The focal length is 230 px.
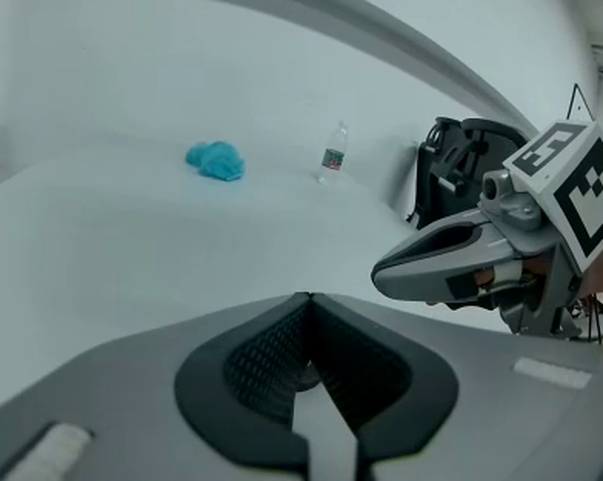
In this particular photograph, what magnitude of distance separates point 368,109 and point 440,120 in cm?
36.6

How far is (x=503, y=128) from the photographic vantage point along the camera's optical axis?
1.168 ft

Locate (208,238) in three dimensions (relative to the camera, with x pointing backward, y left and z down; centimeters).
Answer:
(-37.1, 15.2, 0.1)

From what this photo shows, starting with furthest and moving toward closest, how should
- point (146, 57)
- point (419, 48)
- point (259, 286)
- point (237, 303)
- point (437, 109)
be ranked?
point (437, 109) > point (419, 48) > point (146, 57) > point (259, 286) > point (237, 303)

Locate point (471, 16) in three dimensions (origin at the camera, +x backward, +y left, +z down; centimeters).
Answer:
(-67.1, -90.9, -111.5)

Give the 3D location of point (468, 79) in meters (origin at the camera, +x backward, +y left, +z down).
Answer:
(-0.980, -1.019, -0.918)

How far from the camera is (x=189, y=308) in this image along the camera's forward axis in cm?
25.7

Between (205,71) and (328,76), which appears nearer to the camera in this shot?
(205,71)

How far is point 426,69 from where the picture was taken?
36.27 inches

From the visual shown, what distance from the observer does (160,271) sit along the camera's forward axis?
284 millimetres

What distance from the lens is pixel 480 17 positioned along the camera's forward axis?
68.2 centimetres

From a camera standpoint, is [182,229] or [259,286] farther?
[182,229]

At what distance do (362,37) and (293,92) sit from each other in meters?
0.429

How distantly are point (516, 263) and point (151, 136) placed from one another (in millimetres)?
1094

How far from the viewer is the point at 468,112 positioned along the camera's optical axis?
3.735ft

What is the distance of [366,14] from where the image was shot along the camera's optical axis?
2.210ft

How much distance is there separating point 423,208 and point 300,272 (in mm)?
1029

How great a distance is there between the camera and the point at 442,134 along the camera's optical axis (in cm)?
92.9

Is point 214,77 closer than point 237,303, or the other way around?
point 237,303

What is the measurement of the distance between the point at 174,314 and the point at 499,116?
210.7cm

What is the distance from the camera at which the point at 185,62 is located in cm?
67.0

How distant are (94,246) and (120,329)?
14.7 cm

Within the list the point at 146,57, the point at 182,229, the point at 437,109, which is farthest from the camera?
the point at 437,109
